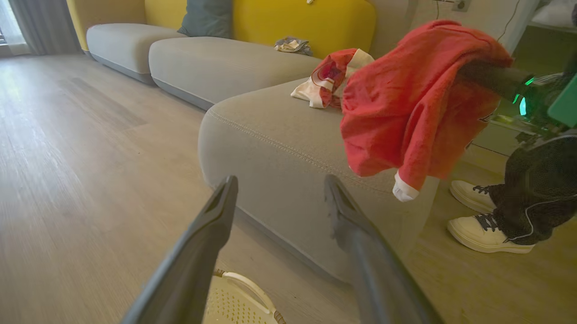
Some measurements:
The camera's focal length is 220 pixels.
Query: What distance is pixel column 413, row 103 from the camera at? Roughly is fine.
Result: Approximately 19 cm.
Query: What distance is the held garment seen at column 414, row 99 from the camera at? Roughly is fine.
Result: Approximately 19 cm.
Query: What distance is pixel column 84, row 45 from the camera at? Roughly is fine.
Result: Approximately 203 cm.
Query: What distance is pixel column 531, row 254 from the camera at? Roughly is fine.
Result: Approximately 68 cm.
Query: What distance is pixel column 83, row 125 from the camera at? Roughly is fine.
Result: Approximately 109 cm.
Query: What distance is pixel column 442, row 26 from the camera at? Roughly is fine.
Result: Approximately 18 cm.
